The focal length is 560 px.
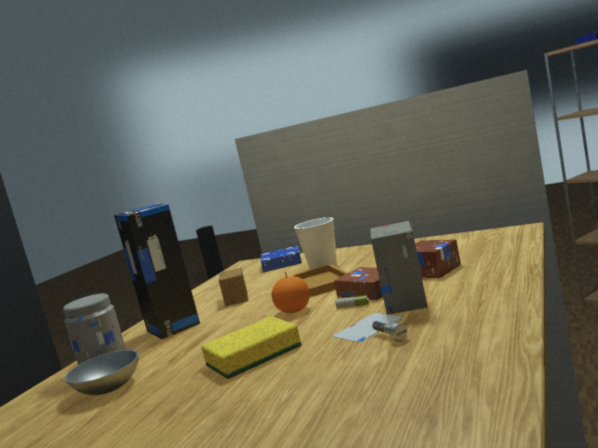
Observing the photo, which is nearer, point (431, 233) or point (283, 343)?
point (283, 343)

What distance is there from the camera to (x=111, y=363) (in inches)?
31.79

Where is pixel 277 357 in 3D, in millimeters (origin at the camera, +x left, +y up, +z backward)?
(27, -175, -736)

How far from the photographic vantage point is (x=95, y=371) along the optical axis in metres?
0.797

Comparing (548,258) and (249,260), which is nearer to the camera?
(548,258)

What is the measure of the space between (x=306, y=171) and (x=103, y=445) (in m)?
0.937

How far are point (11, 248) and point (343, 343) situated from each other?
162.0 centimetres

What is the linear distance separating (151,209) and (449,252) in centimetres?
49.4

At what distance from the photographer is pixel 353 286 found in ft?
2.953

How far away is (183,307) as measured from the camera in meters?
0.944

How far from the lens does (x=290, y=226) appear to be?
149.0cm

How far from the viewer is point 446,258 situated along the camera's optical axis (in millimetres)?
924

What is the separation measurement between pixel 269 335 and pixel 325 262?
0.400 m

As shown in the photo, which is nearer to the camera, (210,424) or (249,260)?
(210,424)

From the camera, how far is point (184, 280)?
945mm

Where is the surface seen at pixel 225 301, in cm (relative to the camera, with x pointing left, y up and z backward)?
(13.4, -14.1, -102.8)

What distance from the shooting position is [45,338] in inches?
80.05

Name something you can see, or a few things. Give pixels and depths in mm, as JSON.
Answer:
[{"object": "jar", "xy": [92, 327], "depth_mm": 816}, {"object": "battery", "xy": [352, 301], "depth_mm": 863}, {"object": "box", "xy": [359, 284], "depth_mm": 890}]
